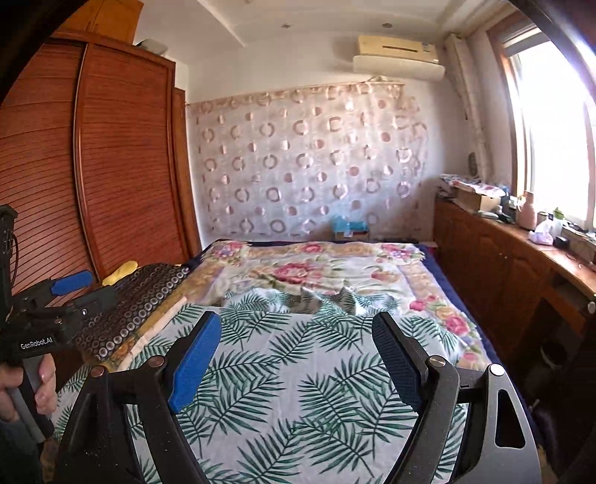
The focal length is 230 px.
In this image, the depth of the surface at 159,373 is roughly 3 in.
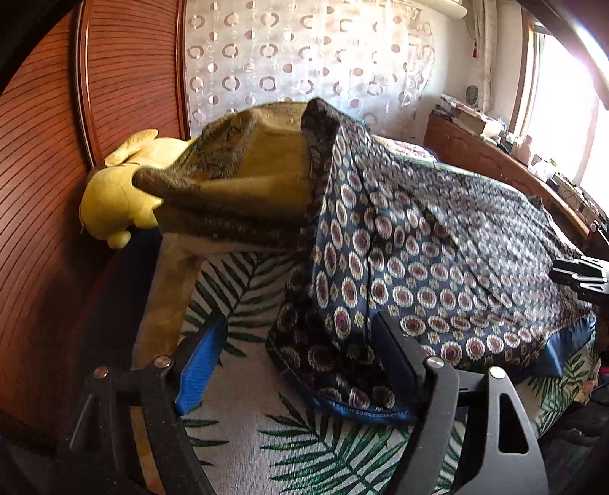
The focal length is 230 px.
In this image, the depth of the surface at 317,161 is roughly 7 in.
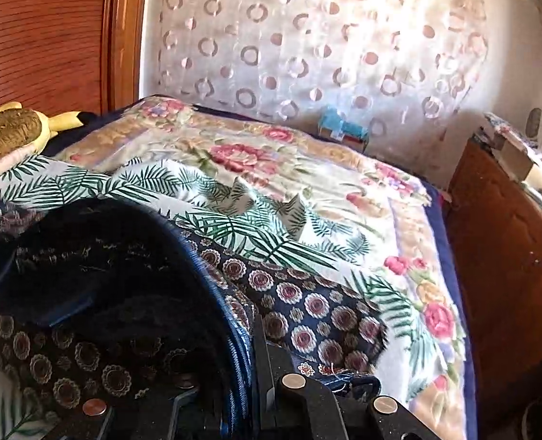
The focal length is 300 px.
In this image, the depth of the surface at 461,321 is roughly 25 in.
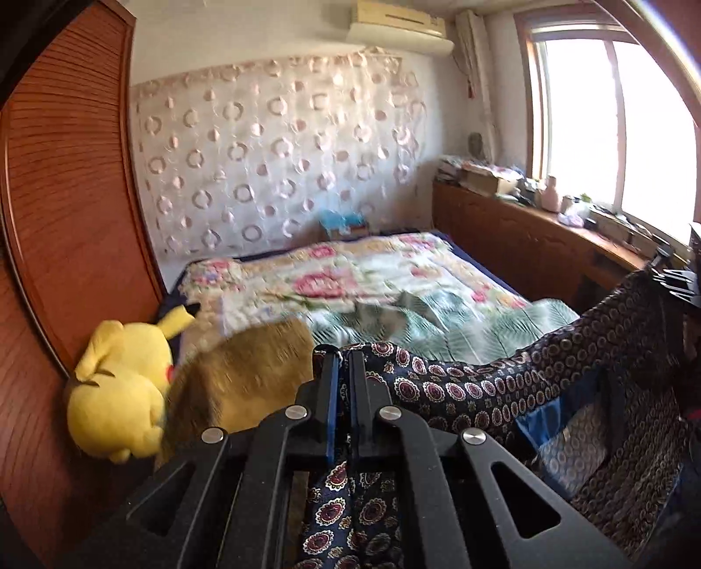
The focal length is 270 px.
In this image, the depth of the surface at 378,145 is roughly 72 in.
